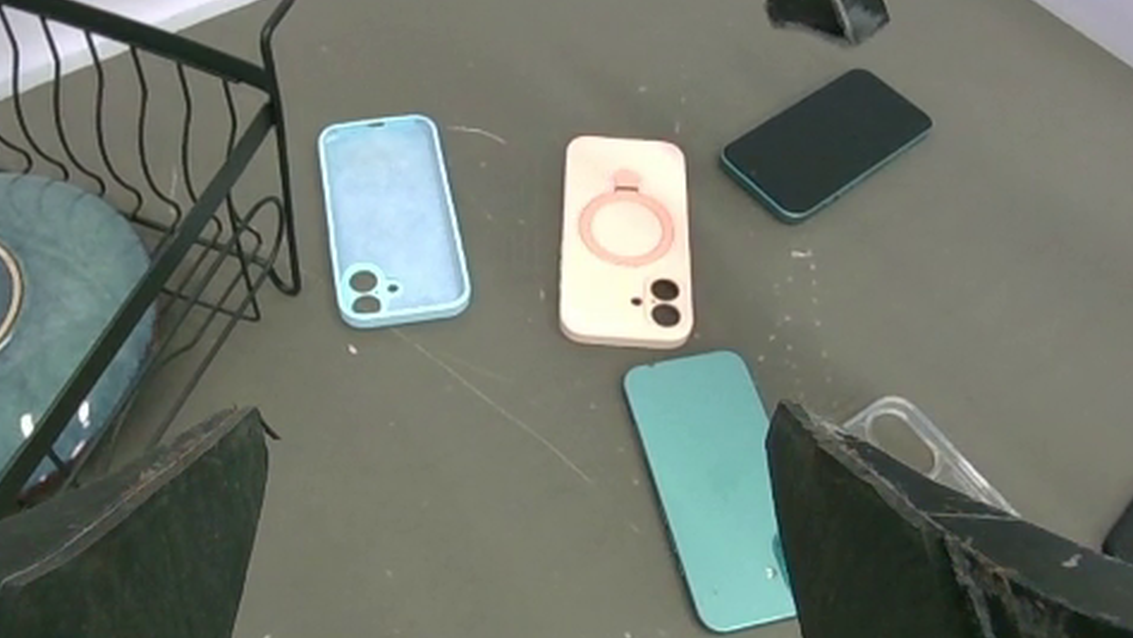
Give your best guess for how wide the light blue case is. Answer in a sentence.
From the image, the width of the light blue case is estimated at 0.078 metres.

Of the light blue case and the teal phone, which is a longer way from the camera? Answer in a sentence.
Between the light blue case and the teal phone, the greater distance from the camera belongs to the light blue case.

